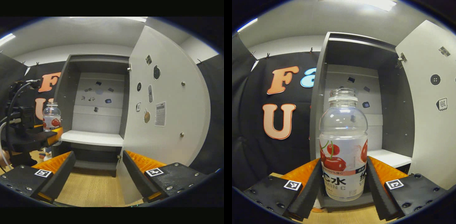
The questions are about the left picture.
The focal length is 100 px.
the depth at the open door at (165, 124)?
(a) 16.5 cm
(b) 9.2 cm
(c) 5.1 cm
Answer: (a)
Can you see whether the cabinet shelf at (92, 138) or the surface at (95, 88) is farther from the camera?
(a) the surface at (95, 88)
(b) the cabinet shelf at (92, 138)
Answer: (a)
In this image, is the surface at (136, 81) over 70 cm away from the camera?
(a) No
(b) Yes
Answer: (a)
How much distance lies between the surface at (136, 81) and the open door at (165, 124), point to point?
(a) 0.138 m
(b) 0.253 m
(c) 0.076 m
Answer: (b)
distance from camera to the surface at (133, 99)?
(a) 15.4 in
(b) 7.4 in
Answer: (a)
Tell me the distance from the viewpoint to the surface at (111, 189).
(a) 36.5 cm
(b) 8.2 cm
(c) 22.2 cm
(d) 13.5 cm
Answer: (a)
